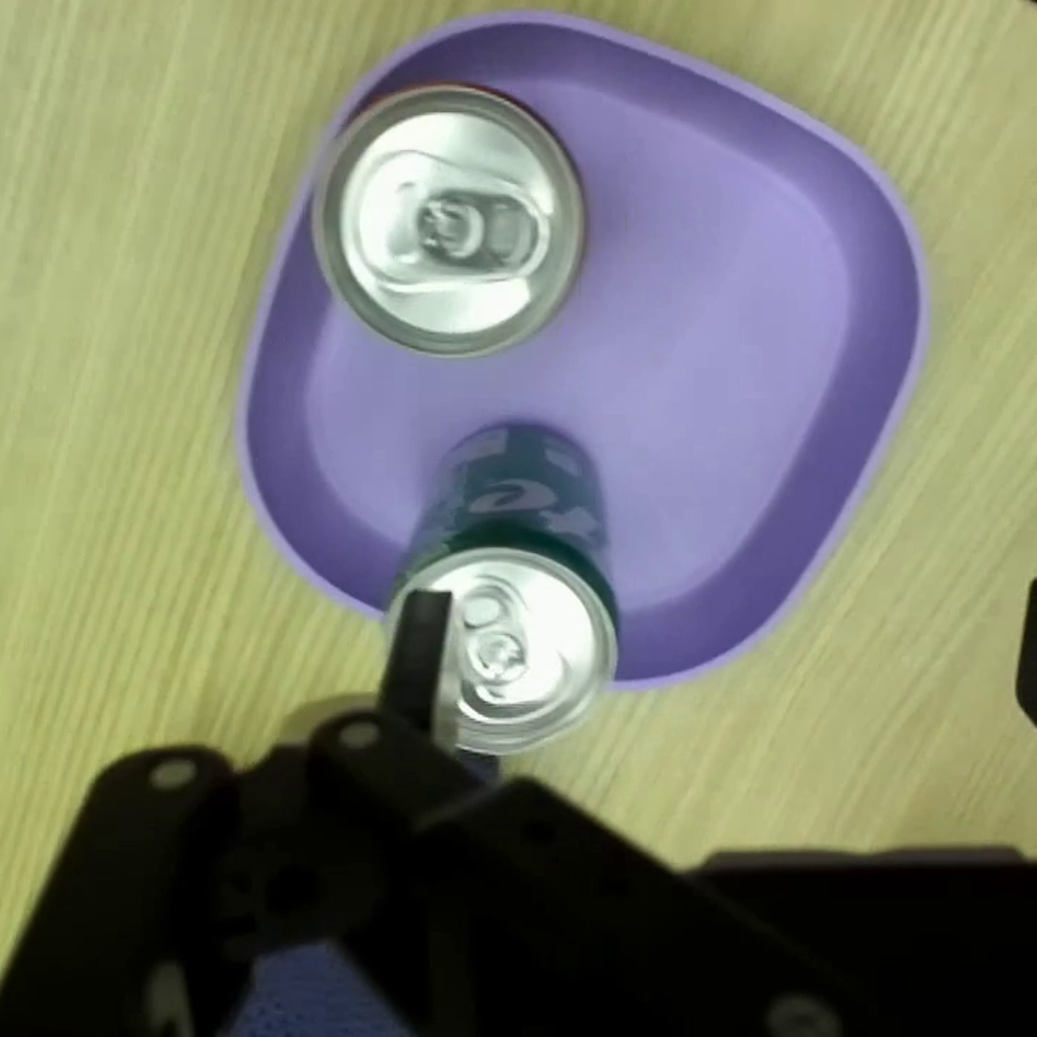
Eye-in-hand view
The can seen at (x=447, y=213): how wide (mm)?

approx. 55 millimeters

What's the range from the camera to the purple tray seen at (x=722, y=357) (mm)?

approx. 332 millimeters

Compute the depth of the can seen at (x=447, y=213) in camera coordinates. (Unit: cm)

approx. 21.3 centimeters

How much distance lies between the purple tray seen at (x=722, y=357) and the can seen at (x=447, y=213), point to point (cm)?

approx. 14.2 centimeters

